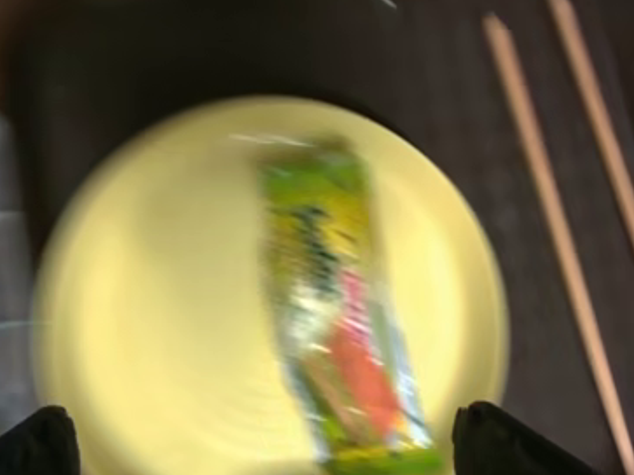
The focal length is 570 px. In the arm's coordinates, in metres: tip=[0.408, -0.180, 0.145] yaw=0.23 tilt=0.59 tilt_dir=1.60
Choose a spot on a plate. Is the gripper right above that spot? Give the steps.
Plate: pixel (158, 362)
Where the gripper would land: (212, 356)
Offset right in the image ≈ -0.023 m
Offset up in the image ≈ -0.003 m
Image right, in the arm's axes = (cos(yaw), sin(yaw)) = (cos(0.23), sin(0.23)) = (0.974, 0.228)
Image up, in the arm's axes = (-sin(yaw), cos(yaw)) = (-0.228, 0.974)
Move = offset right × image right + offset up × image up = -0.023 × (0.974, 0.228) + (-0.003) × (-0.228, 0.974) = (-0.022, -0.008) m
Target = tip + move = (0.408, -0.180) + (-0.022, -0.008) = (0.386, -0.188) m
Length of the move = √((-0.022)² + (-0.008)²) = 0.023 m
Lined up (within 0.02 m)? 0.023 ≥ 0.02, so no
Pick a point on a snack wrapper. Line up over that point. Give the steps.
Snack wrapper: pixel (339, 339)
Where the gripper would land: (212, 356)
Offset right in the image ≈ 0.051 m
Offset up in the image ≈ 0.008 m
Image right, in the arm's axes = (cos(yaw), sin(yaw)) = (cos(0.23), sin(0.23)) = (0.974, 0.228)
Image up, in the arm's axes = (-sin(yaw), cos(yaw)) = (-0.228, 0.974)
Move = offset right × image right + offset up × image up = 0.051 × (0.974, 0.228) + 0.008 × (-0.228, 0.974) = (0.048, 0.019) m
Target = tip + move = (0.408, -0.180) + (0.048, 0.019) = (0.456, -0.161) m
Length of the move = √(0.048² + 0.019²) = 0.052 m
Lined up already (within 0.02 m)? 0.052 ≥ 0.02, so no
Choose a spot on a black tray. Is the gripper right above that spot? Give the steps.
Black tray: pixel (332, 16)
Where the gripper would land: (212, 356)
Offset right in the image ≈ 0.051 m
Offset up in the image ≈ 0.151 m
Image right, in the arm's axes = (cos(yaw), sin(yaw)) = (cos(0.23), sin(0.23)) = (0.974, 0.228)
Image up, in the arm's axes = (-sin(yaw), cos(yaw)) = (-0.228, 0.974)
Move = offset right × image right + offset up × image up = 0.051 × (0.974, 0.228) + 0.151 × (-0.228, 0.974) = (0.015, 0.159) m
Target = tip + move = (0.408, -0.180) + (0.015, 0.159) = (0.423, -0.021) m
Length of the move = √(0.015² + 0.159²) = 0.160 m
Lined up (within 0.02 m)? 0.160 ≥ 0.02, so no
